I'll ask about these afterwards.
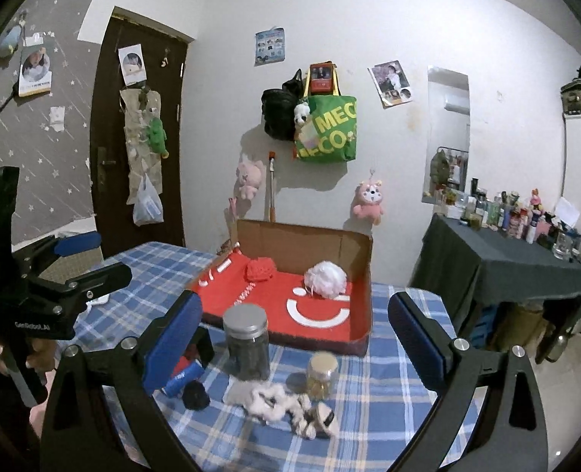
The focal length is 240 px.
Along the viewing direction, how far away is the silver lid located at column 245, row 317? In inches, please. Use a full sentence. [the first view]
From the lens, the silver lid located at column 245, row 317 is about 11.1 inches away.
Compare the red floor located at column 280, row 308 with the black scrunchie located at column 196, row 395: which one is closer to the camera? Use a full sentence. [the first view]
The nearer to the camera, of the red floor located at column 280, row 308 and the black scrunchie located at column 196, row 395, is the black scrunchie.
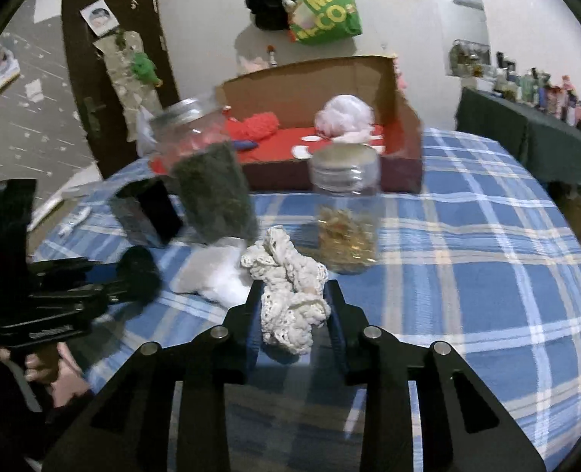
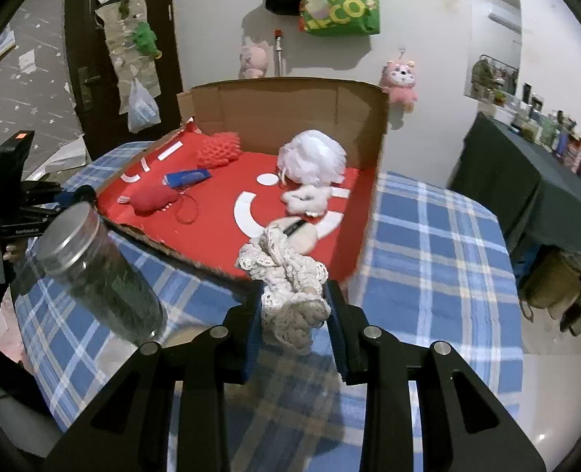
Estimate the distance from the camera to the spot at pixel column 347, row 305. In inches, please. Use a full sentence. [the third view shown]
Judging by eye, the spot at pixel column 347, row 305 is 3.7 inches from the camera.
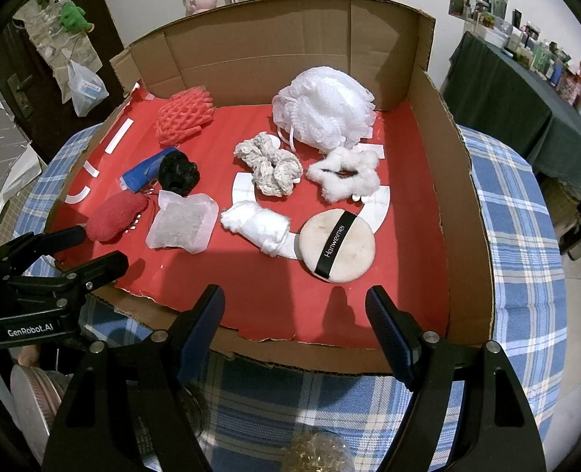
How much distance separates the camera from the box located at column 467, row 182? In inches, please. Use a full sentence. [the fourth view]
The box located at column 467, row 182 has a depth from the camera of 4.1 inches.
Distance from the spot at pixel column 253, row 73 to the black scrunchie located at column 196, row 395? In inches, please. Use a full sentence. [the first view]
The vector from the black scrunchie located at column 196, row 395 to the spot at pixel column 253, row 73 has a length of 65.9 inches.
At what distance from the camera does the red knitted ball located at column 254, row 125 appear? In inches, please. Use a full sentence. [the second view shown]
From the lens, the red knitted ball located at column 254, row 125 is about 16.0 inches away.
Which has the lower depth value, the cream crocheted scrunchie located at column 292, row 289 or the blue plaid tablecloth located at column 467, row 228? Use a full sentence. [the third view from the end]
In the depth comparison of the cream crocheted scrunchie located at column 292, row 289 and the blue plaid tablecloth located at column 467, row 228, the closer one is the cream crocheted scrunchie.
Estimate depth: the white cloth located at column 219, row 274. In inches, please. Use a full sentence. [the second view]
From where the picture was taken, the white cloth located at column 219, row 274 is about 6.2 inches away.
